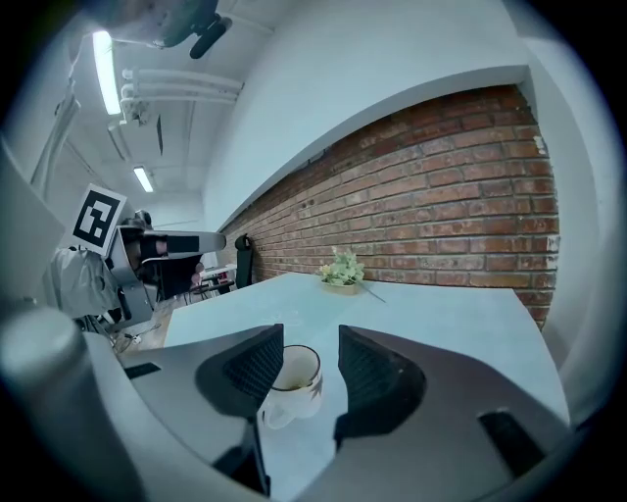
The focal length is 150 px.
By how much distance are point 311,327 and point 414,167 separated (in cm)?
64.4

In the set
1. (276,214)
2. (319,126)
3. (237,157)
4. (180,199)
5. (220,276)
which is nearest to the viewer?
(319,126)

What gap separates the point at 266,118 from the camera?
2.583 feet

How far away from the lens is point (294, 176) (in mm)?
905

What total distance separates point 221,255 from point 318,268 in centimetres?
312.4

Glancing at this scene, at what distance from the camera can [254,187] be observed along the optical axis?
41.41 inches

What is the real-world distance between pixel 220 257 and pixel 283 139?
134.21 inches

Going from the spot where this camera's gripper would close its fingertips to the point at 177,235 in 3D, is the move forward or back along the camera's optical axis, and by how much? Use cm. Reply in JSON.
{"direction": "forward", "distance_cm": 2.8}

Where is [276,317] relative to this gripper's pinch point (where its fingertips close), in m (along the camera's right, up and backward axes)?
(-0.111, -0.172, -0.363)

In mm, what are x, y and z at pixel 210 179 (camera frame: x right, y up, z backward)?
(-2005, 1407, -2417)

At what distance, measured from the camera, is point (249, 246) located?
150.6 cm

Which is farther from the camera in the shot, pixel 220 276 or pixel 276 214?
pixel 220 276

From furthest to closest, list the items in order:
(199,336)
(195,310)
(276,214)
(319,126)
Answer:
(276,214) → (195,310) → (319,126) → (199,336)

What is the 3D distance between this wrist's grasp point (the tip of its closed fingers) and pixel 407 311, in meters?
0.401

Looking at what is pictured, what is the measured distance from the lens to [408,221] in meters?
0.491

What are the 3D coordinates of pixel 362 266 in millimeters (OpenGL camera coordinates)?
(196, -58, -540)

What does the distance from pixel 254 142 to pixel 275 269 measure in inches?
42.21

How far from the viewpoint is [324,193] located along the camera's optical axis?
2.472 feet

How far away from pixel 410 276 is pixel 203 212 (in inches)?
196.33

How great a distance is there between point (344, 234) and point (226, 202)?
166.2 cm

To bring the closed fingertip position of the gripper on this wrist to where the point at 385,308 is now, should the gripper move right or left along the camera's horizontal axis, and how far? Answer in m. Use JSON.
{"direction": "right", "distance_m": 0.235}

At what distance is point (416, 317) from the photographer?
0.325 meters

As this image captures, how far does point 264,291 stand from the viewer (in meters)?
0.741

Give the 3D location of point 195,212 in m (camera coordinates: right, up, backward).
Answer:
(-3.404, 1.136, -3.603)

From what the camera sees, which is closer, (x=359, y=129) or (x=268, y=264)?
(x=359, y=129)

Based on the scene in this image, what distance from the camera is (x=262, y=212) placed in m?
1.311

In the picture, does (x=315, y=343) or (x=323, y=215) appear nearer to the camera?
(x=315, y=343)
